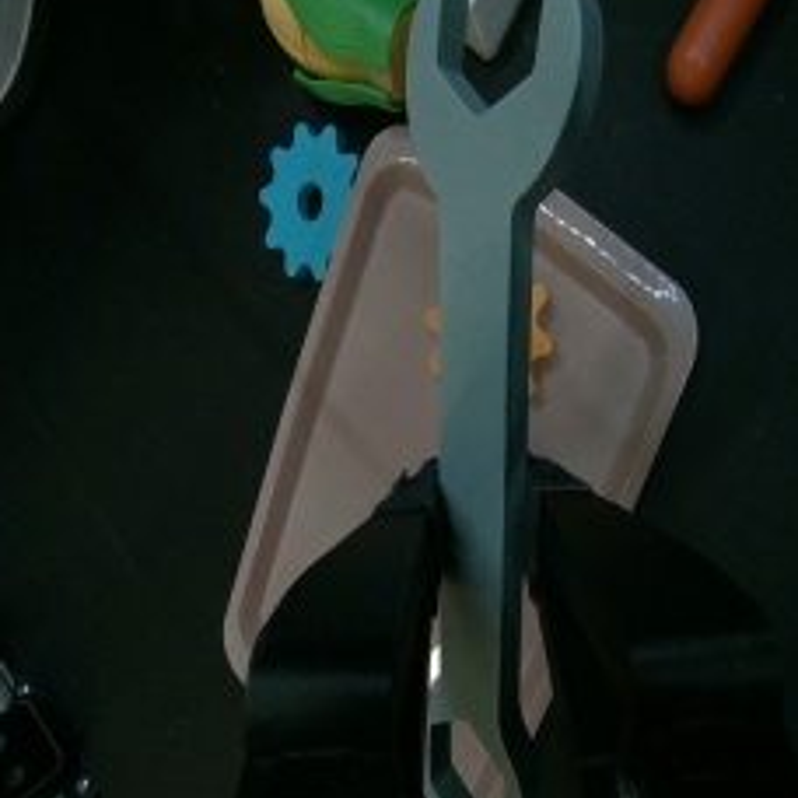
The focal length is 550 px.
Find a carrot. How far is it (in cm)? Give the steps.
Position in the image: (726, 22)
Edges: (691, 14), (743, 43)
Apparent size = √((743 − 691)² + (43 − 14)²) = 60 px
Actual size ≈ 1.9 cm
Distance = focal length × actual size ÷ apparent size = 550 × 1.9 ÷ 60 = 17.4 cm
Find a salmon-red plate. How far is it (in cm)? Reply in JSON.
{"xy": [369, 442], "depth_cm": 24.1}
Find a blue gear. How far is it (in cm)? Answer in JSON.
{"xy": [313, 190], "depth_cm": 24.7}
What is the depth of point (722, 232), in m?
0.195
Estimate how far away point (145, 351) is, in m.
0.282
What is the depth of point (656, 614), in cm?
7.5
